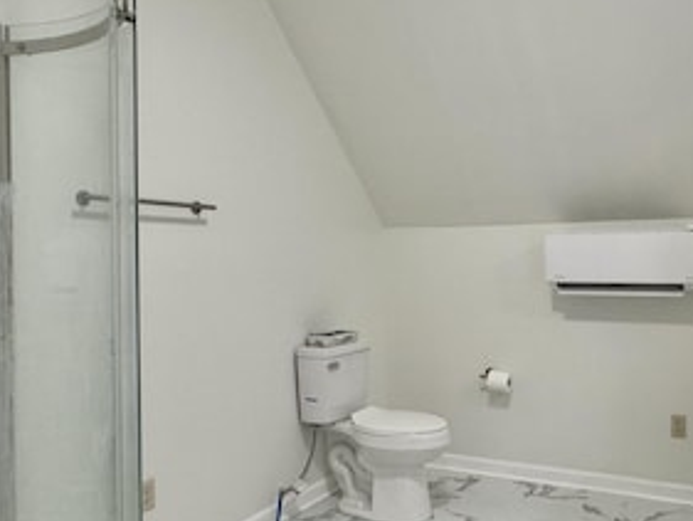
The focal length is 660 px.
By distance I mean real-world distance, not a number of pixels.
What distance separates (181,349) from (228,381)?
28 centimetres

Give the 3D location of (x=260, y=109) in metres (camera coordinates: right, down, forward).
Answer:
(-0.34, -0.64, 2.88)

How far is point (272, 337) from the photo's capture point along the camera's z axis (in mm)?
2938

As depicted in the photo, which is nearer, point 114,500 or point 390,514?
point 114,500

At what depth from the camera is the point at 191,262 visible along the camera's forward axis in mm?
2573

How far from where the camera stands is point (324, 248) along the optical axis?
10.7 ft

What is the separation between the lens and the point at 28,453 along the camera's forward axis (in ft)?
5.78

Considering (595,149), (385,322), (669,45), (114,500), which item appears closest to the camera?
(114,500)

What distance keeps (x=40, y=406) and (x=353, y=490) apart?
1.68 m

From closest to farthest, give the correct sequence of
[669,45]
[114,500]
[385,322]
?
1. [114,500]
2. [669,45]
3. [385,322]

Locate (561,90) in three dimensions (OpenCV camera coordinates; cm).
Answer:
(91, -71, 263)

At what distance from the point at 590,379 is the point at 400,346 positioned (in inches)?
42.3

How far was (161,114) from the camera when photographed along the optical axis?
8.06 ft

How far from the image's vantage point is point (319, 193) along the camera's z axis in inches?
127

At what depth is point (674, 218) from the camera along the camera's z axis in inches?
112

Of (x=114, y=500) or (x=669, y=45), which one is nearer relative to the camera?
(x=114, y=500)

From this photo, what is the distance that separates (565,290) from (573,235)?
0.27 m

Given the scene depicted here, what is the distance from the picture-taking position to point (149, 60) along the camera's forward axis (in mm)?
2412

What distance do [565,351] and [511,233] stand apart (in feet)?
2.16

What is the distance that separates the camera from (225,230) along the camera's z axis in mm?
2717

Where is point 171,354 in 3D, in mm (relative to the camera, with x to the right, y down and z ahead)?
(-597, 334, 2493)

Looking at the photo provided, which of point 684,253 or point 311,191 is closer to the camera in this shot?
point 684,253

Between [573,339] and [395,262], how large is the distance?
1.08m
